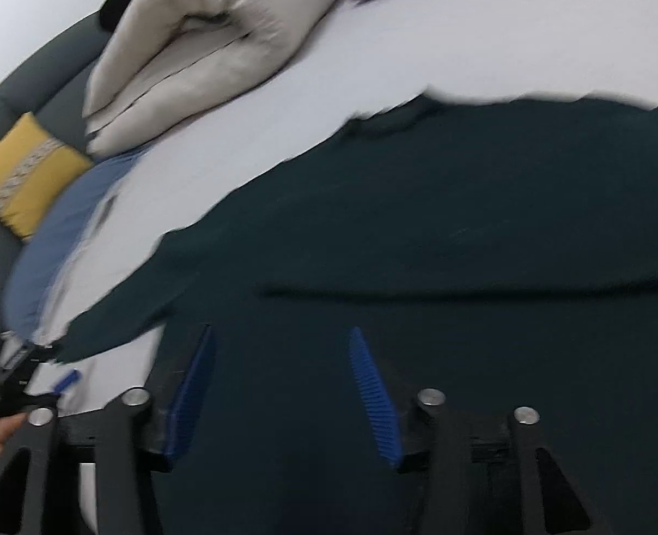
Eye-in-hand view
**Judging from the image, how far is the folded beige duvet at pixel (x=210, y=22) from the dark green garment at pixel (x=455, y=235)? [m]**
0.721 m

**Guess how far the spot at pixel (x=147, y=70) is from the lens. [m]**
0.689 m

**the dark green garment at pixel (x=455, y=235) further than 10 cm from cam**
yes

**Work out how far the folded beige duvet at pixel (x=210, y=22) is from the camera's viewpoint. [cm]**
57.6 cm

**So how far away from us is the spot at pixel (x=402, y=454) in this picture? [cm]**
6.6 cm

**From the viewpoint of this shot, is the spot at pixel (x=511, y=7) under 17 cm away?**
no

